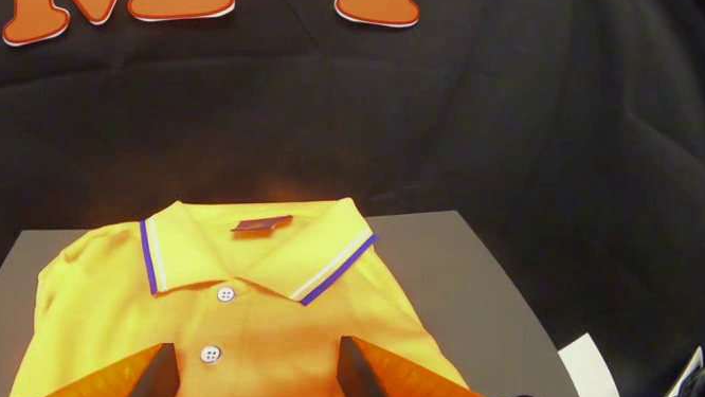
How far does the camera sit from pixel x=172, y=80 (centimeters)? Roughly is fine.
That's 53 centimeters.
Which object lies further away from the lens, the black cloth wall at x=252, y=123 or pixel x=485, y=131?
Looks like pixel x=485, y=131.
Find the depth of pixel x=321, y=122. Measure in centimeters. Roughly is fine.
71 centimeters.
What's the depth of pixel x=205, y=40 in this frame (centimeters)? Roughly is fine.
I'd say 51 centimeters.
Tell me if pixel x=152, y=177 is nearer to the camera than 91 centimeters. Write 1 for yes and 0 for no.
1
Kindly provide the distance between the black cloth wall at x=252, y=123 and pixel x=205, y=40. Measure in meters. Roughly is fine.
approx 0.21 meters
